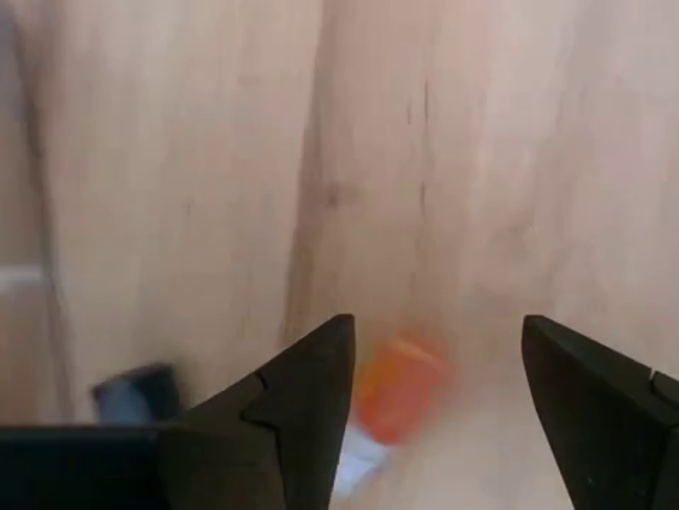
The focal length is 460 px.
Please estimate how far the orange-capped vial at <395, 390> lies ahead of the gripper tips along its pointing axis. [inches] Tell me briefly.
0.4 inches or so.
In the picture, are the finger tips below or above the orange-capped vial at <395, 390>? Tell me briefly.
The finger tips appear above the orange-capped vial at <395, 390> in the picture.
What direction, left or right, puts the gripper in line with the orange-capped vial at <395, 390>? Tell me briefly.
I'm going with left.
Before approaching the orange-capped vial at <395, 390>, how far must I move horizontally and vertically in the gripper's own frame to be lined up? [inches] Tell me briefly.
It's 0.4 inches to the left and 0.8 inches down.
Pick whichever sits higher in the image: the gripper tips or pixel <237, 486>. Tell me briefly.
The gripper tips are higher in the image.
